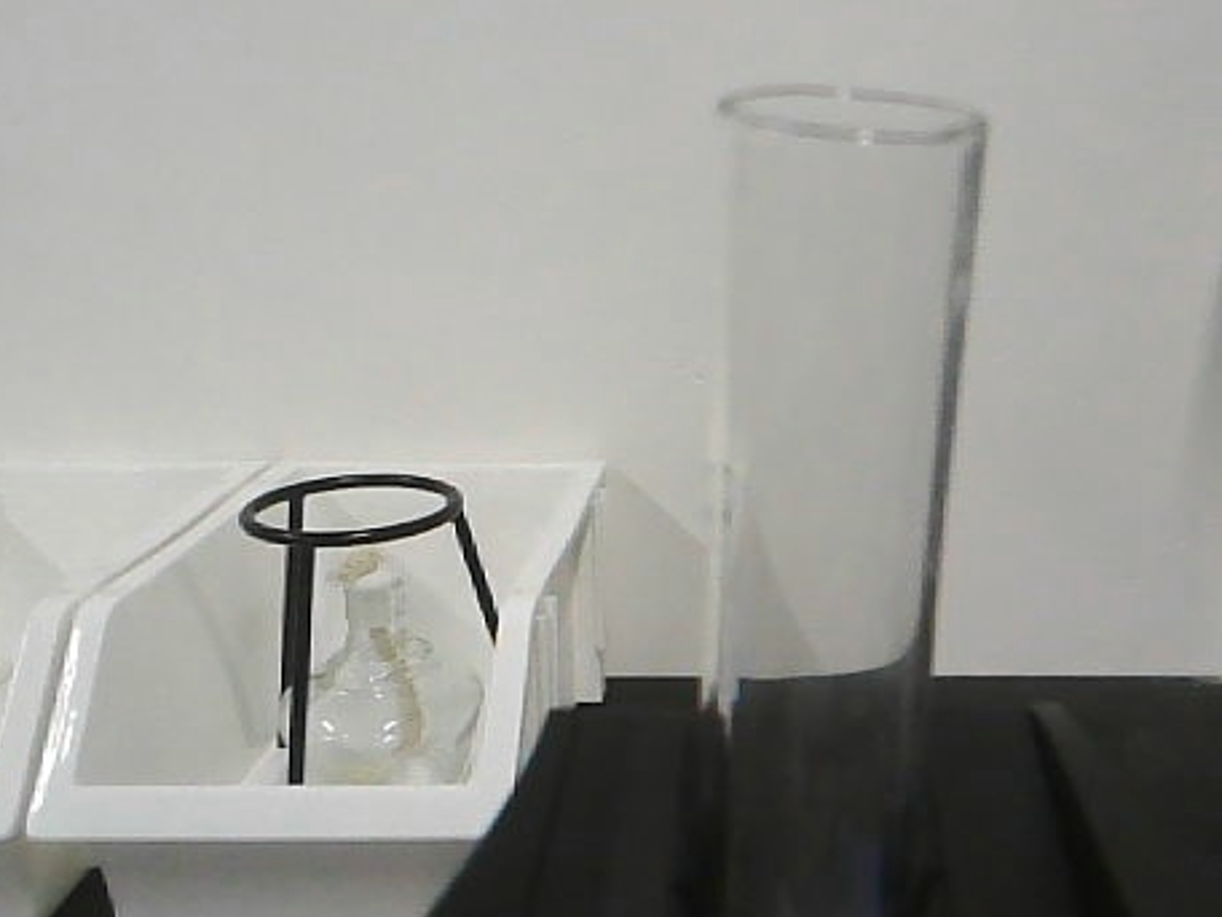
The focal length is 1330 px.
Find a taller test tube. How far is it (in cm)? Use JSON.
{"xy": [856, 180], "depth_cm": 9.5}
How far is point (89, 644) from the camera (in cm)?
45.1
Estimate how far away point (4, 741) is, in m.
0.436
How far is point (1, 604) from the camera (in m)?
0.583
